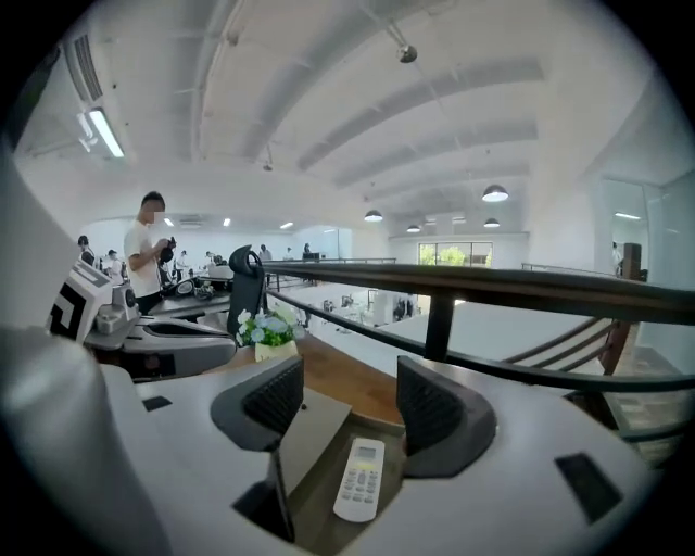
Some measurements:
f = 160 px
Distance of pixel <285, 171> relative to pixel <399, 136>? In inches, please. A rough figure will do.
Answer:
Roughly 117 in in a straight line.
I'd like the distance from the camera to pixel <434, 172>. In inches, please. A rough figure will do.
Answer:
152 in from the camera.
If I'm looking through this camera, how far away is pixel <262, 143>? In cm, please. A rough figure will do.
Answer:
Pixel <262, 143> sits about 271 cm away.
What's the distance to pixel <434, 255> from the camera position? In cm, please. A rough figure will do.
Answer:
Depth: 550 cm.
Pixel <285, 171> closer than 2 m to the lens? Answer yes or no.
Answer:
no
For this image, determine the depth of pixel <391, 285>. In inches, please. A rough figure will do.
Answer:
18 in, roughly.
